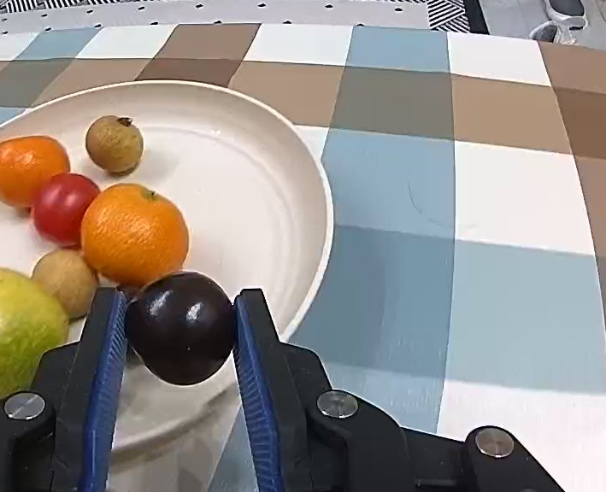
Q1. which is deeper pixel [207, 295] or pixel [148, 404]
A1. Pixel [148, 404]

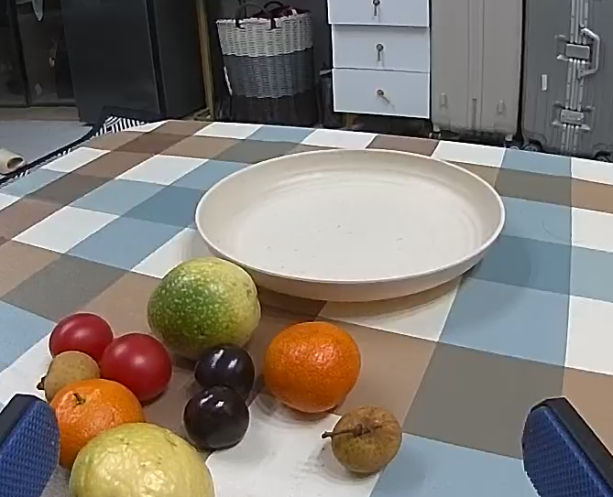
Q2. which is deeper pixel [591, 130] or pixel [262, 422]
A2. Pixel [591, 130]

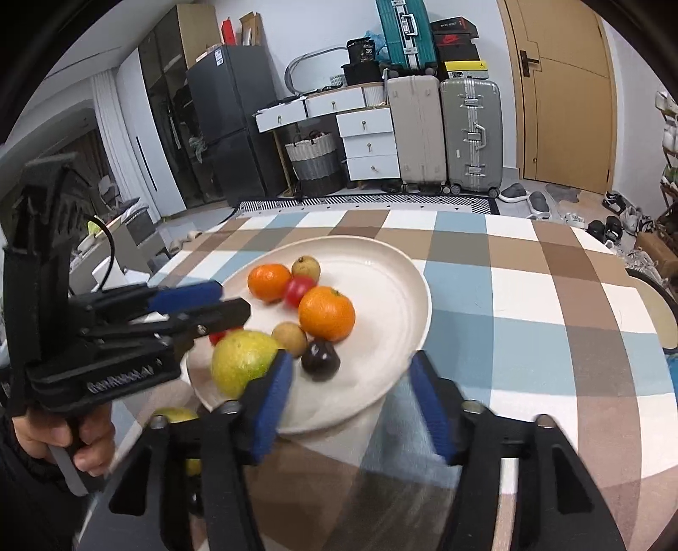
Q3. which is deeper pixel [362, 212] or pixel [384, 305]
A3. Pixel [362, 212]

